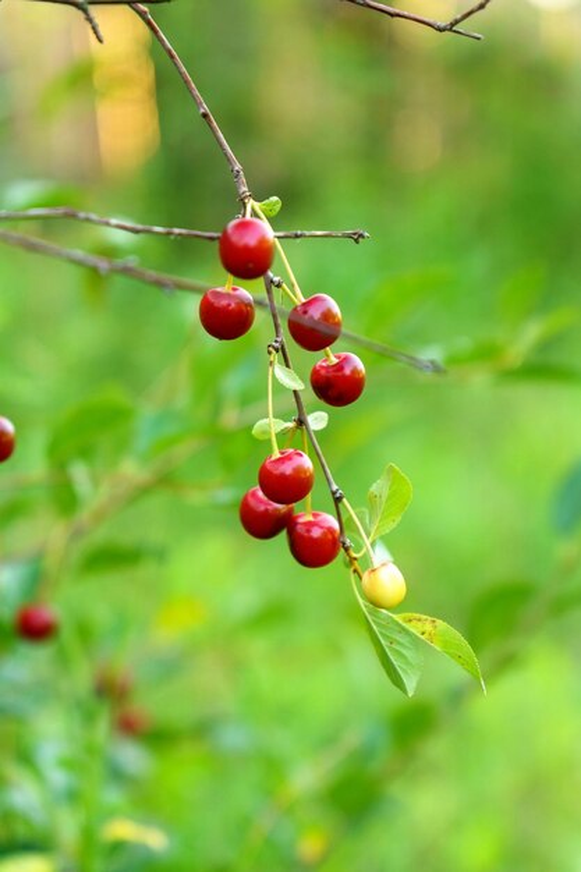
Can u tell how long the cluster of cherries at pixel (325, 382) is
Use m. approximately 0.098 m
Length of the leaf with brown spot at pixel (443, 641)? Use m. approximately 0.030 m
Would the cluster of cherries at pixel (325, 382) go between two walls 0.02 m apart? nope
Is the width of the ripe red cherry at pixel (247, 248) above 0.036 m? nope
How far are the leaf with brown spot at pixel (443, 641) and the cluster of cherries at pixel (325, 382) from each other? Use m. approximately 0.081 m
